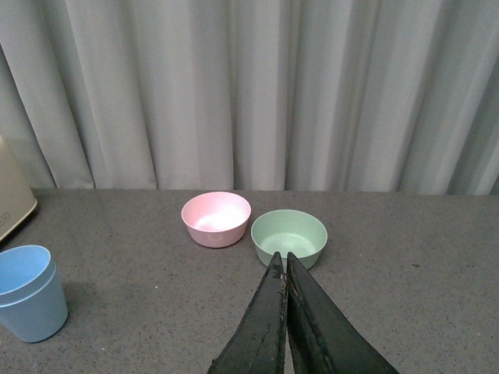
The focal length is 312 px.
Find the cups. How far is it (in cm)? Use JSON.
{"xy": [28, 293], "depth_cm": 33.4}
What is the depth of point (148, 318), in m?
0.403
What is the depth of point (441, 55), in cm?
57.4
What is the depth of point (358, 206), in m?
0.638
